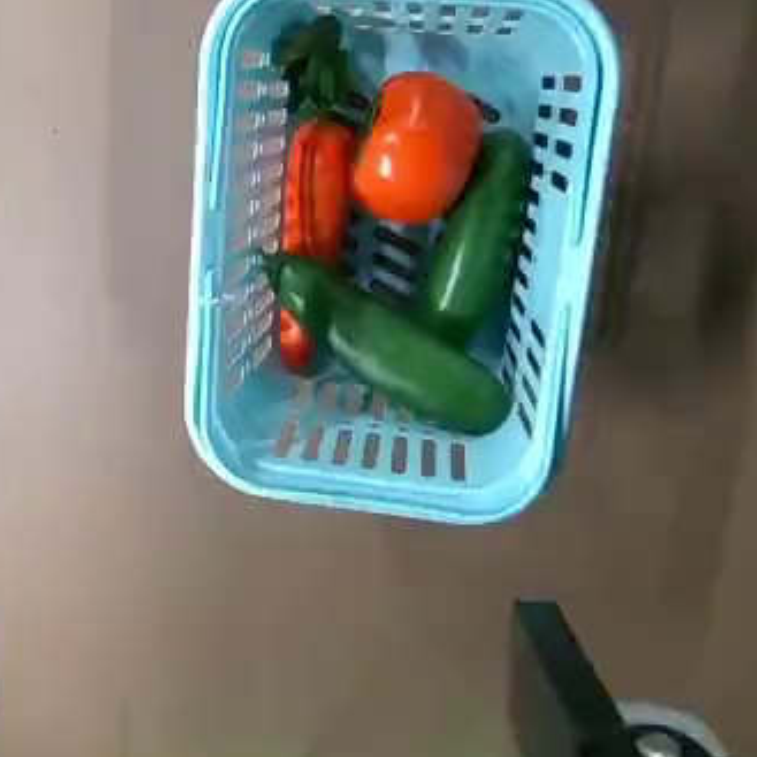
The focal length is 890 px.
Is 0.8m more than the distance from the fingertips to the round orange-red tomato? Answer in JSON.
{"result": true}

